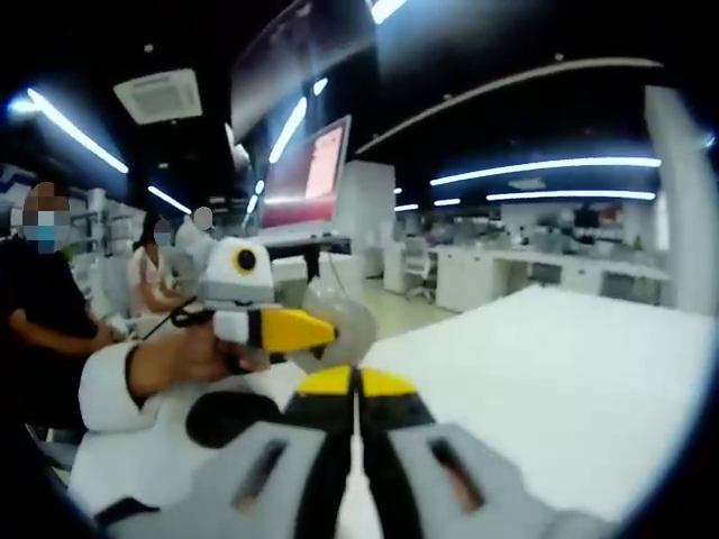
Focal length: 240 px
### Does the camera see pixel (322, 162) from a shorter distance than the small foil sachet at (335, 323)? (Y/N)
N

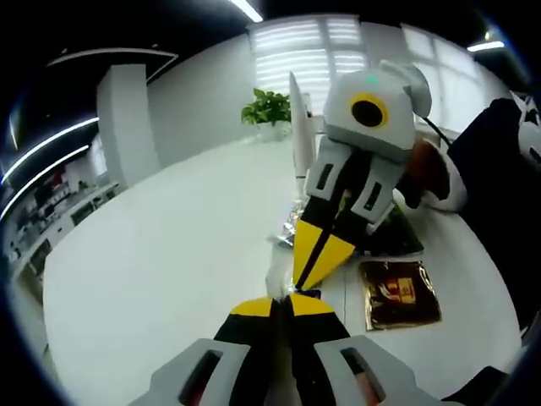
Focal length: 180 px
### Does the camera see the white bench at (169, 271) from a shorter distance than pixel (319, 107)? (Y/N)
Y

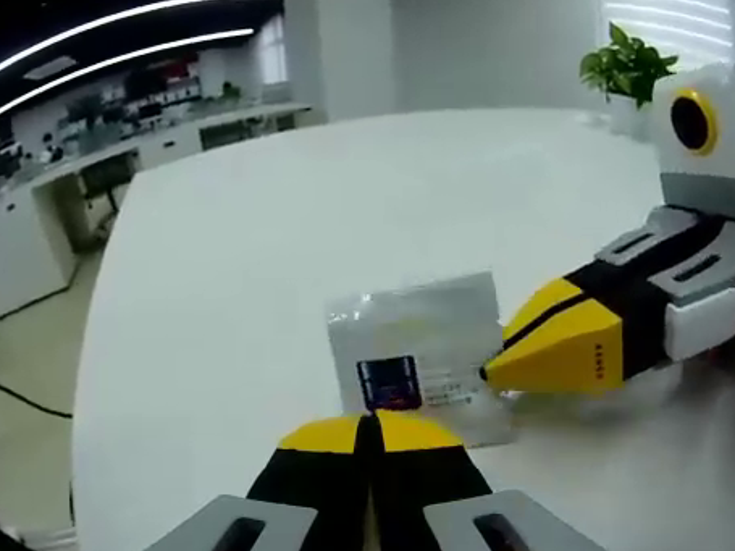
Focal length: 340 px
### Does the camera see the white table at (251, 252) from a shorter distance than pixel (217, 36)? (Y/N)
Y

